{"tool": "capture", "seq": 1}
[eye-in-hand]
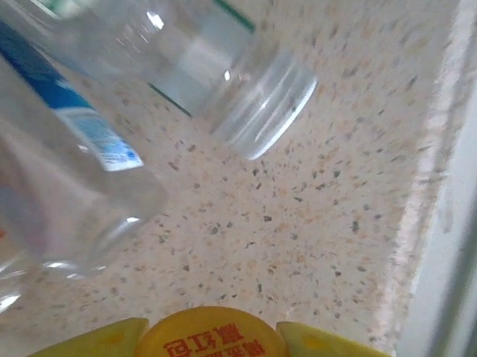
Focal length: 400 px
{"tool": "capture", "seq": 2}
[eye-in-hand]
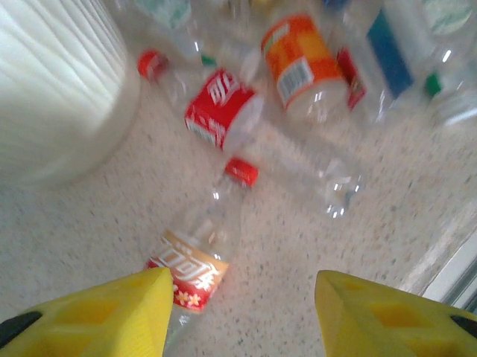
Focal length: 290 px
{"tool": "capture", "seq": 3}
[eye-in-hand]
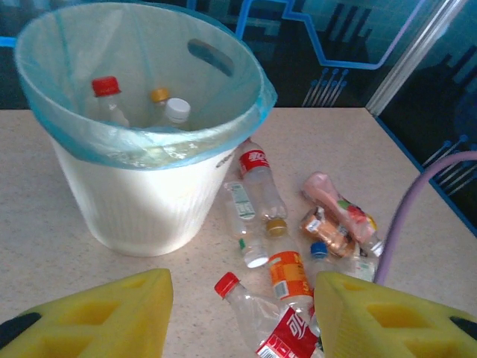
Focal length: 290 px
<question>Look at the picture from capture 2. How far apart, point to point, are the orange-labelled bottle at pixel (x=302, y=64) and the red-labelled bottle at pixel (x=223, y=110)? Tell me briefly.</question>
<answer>Roughly 3.1 inches in a straight line.</answer>
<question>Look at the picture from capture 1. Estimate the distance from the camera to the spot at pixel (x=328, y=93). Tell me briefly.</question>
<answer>The camera is 6.6 inches from the spot at pixel (x=328, y=93).</answer>
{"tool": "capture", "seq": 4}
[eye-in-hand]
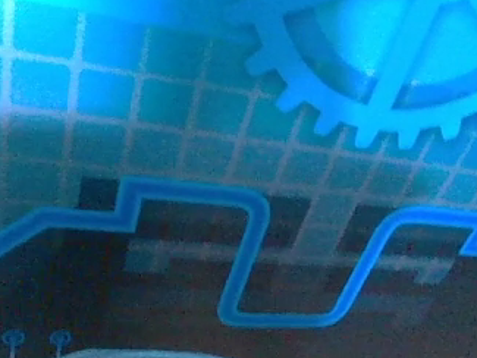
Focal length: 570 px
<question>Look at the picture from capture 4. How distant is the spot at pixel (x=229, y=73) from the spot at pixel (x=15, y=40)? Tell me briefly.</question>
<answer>Best guess: 4.9 inches.</answer>
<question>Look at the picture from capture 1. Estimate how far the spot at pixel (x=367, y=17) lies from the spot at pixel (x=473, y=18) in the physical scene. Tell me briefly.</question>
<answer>That's roughly 1.5 inches.</answer>
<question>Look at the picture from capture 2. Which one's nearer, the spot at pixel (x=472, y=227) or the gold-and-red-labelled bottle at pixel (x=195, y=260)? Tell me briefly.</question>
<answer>That would be the gold-and-red-labelled bottle at pixel (x=195, y=260).</answer>
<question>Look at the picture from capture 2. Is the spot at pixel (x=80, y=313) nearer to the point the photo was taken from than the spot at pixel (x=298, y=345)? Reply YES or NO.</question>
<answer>YES</answer>
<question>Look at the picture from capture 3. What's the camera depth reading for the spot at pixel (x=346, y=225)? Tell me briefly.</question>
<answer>That's 22.4 inches.</answer>
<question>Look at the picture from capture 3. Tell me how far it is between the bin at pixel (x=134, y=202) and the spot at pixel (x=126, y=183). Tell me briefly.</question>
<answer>About 1.6 inches, straight-line.</answer>
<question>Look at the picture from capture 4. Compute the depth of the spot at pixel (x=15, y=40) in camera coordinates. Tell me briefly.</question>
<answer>Maybe 13.0 inches.</answer>
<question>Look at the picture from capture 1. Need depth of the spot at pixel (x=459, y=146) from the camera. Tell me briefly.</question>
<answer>6.6 inches, roughly.</answer>
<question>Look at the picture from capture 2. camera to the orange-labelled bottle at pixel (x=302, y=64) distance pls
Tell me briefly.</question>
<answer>Roughly 9.7 inches.</answer>
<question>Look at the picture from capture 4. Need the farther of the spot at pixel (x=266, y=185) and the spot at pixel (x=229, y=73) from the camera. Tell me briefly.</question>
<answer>My answer is the spot at pixel (x=266, y=185).</answer>
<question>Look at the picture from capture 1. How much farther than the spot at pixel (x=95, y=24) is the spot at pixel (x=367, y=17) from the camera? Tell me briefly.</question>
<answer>That's about 1.6 inches.</answer>
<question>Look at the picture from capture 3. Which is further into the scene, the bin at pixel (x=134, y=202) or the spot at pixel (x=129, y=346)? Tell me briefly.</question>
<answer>The bin at pixel (x=134, y=202) is further.</answer>
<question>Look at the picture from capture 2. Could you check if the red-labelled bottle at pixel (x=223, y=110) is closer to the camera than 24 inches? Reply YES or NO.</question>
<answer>YES</answer>
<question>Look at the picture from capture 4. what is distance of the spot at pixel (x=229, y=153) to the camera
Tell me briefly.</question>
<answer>Roughly 16.0 inches from the viewpoint.</answer>
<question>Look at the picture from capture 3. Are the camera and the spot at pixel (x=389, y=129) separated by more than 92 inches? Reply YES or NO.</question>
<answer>NO</answer>
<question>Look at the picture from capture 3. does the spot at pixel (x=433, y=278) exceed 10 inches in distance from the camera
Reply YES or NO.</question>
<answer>YES</answer>
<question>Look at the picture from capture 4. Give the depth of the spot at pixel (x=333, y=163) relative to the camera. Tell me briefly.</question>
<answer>Roughly 17.0 inches.</answer>
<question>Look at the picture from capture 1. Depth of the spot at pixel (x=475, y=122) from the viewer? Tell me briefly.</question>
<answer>About 6.5 inches.</answer>
